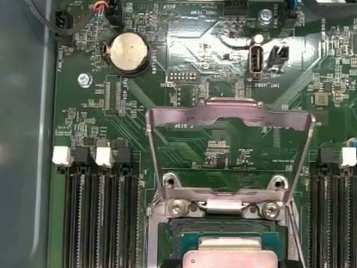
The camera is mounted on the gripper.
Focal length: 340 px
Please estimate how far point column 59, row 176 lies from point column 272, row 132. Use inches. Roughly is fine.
4 inches.
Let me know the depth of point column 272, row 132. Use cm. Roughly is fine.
17 centimetres.
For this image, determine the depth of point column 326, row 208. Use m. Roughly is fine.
0.16 metres.
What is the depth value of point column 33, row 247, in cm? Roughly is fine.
17 centimetres.
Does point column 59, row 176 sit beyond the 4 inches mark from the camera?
Yes.
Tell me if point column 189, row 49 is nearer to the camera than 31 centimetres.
Yes.
